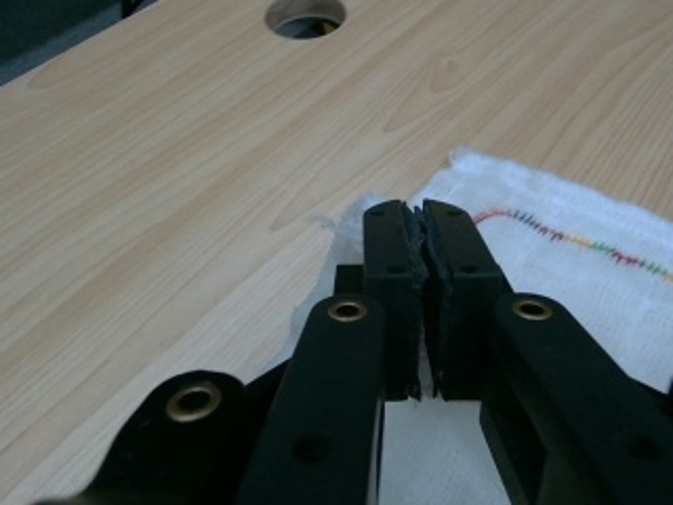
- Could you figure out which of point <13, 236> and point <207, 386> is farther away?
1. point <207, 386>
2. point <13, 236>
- 2
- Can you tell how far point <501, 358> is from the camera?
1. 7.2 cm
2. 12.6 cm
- 1
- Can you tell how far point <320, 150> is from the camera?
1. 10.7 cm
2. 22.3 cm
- 2
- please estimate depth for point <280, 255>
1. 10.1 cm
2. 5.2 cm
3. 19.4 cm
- 3
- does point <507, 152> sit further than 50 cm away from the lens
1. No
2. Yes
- 1
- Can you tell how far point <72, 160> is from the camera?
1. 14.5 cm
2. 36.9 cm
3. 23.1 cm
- 3
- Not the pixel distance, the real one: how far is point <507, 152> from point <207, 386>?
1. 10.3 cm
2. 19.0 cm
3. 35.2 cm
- 2
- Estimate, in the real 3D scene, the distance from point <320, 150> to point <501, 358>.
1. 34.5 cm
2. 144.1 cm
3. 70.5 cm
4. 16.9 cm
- 4
